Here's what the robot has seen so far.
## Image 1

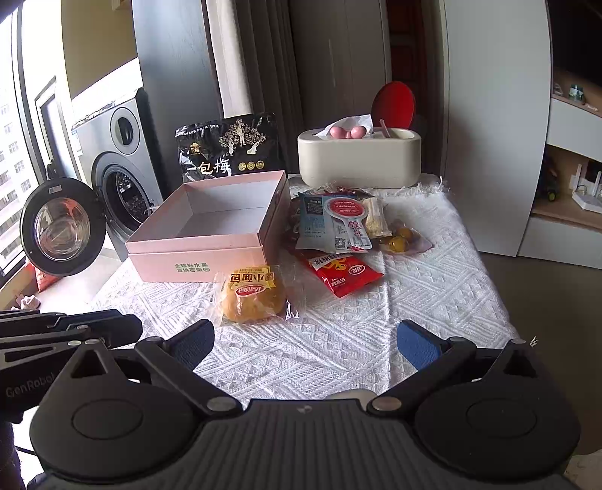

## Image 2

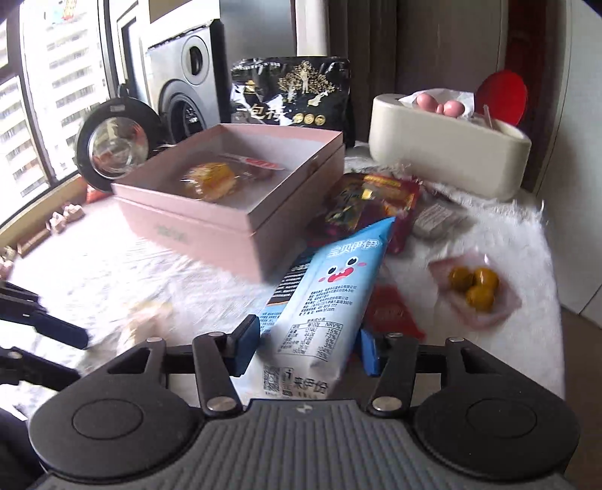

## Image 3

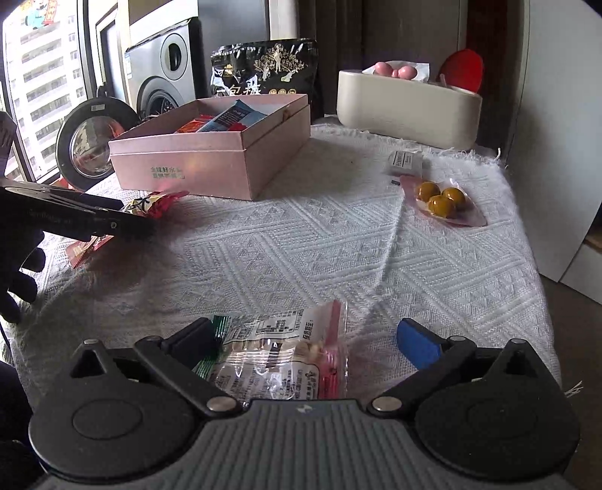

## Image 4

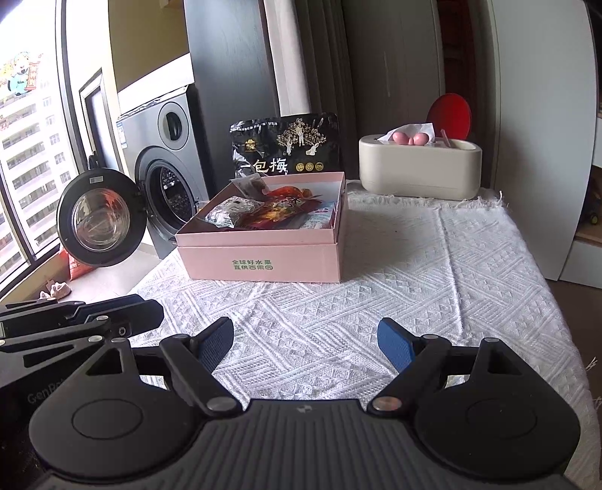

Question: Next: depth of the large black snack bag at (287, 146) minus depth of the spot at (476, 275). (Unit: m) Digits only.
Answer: 0.248

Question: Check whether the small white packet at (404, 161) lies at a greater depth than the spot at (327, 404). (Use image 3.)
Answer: Yes.

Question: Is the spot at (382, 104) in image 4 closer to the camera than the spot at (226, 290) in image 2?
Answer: No.

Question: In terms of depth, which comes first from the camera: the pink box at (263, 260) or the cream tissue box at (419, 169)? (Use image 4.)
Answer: pink box

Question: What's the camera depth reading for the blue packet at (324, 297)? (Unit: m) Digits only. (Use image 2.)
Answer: 0.138

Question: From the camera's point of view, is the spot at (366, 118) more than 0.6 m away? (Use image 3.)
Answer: No.

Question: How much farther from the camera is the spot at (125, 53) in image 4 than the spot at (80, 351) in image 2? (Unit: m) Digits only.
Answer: 0.727

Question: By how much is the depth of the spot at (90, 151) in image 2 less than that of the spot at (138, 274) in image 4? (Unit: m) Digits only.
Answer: 0.413

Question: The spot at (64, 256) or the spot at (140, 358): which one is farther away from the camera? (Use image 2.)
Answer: spot at (64, 256)

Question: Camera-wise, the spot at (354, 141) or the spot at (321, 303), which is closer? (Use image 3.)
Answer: spot at (321, 303)

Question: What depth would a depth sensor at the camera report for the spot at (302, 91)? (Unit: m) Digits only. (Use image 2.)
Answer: 0.402

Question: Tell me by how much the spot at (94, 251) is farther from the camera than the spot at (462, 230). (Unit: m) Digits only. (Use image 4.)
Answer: 0.730

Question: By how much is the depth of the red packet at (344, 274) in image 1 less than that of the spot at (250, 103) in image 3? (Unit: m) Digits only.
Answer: 0.061

